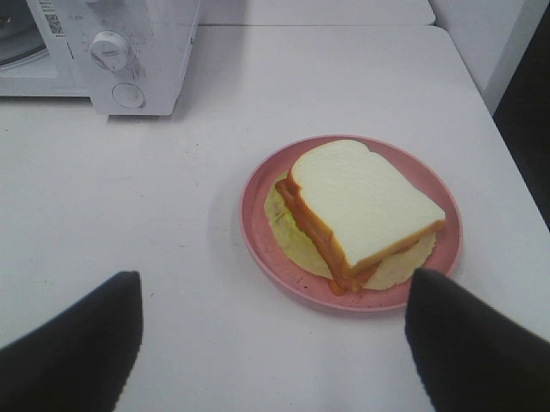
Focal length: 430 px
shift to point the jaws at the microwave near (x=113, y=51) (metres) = left by 0.16 and up by 0.05
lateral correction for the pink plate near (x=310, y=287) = right
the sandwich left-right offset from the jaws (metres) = right by 0.08
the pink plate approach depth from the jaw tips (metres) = 0.22
